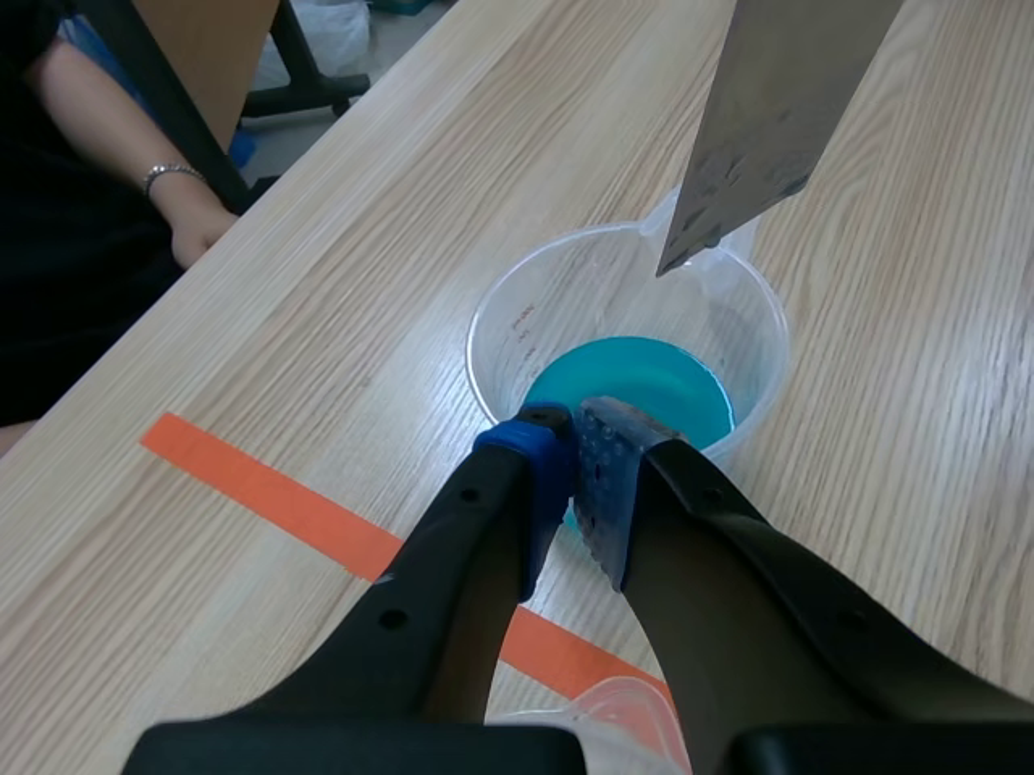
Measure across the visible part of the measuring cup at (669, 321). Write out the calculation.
Real size: about 9.3 cm
Edges: (491, 288), (786, 343)
Size in the image = sqrt((786 - 491)^2 + (343 - 288)^2) = 300 px
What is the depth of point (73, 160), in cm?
52.7
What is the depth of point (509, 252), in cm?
34.1
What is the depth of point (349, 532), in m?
0.268
